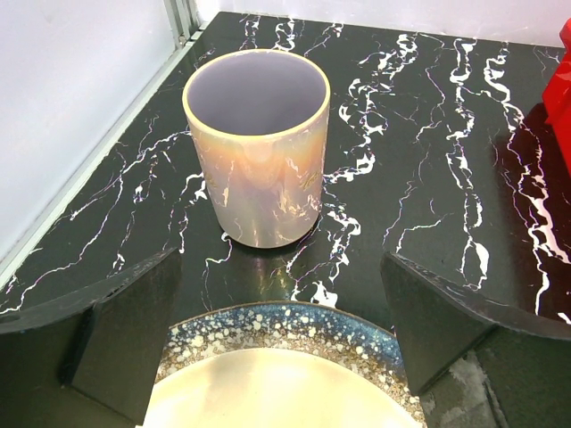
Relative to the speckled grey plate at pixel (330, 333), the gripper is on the left.
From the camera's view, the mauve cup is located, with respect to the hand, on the left.
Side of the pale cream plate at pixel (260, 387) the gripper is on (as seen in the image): right
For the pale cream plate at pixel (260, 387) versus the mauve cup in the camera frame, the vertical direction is down.
